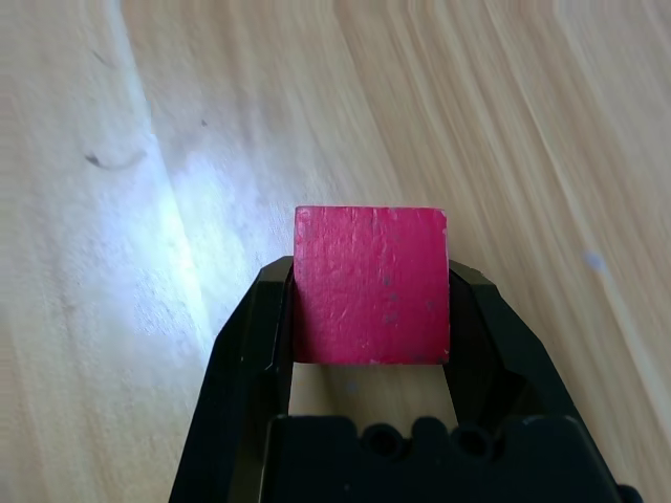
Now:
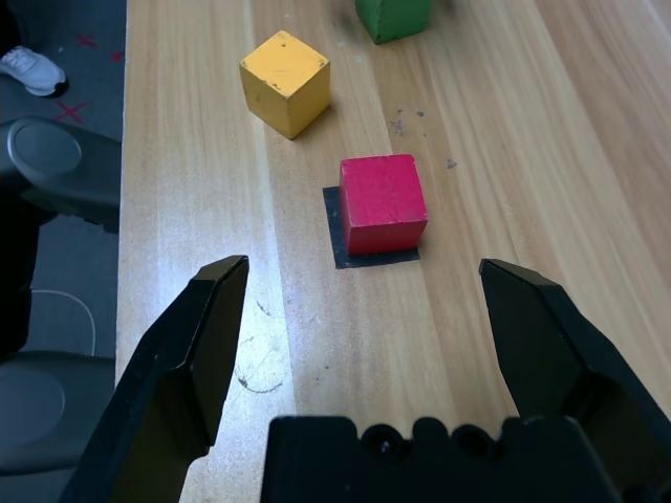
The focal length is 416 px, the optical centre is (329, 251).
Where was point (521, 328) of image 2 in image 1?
on the gripper
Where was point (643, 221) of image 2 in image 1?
out of view
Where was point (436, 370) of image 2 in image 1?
[350, 98]
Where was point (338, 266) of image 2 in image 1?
out of view
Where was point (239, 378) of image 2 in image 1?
[88, 154]
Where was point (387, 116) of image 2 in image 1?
out of view
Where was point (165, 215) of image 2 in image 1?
out of view
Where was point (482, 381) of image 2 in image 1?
[412, 100]
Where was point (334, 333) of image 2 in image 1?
[209, 76]
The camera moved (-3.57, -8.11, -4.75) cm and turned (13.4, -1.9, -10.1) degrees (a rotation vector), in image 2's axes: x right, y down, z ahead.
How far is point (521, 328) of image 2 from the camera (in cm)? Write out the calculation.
Match in image 1: it moves with the camera, so can't triangulate
Estimated depth ≈ 10.3 cm
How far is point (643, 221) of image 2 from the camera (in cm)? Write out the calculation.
Match in image 1: out of view, so can't triangulate
Estimated depth ≈ 25.0 cm
